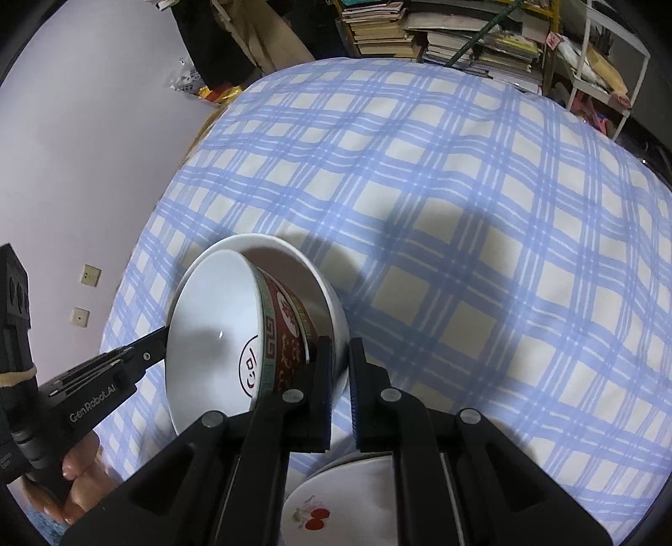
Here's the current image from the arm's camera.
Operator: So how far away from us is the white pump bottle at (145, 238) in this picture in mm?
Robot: No white pump bottle in view, so I can't say.
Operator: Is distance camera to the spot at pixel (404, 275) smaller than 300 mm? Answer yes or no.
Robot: Yes.
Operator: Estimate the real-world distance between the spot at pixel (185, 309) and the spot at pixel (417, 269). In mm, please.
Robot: 156 mm.
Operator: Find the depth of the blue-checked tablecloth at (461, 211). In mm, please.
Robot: 161 mm.
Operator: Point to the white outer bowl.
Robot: (294, 255)
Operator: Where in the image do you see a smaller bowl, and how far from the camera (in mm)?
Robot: (210, 337), 160 mm
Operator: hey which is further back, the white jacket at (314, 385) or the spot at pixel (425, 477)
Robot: I can't find the white jacket in this picture.
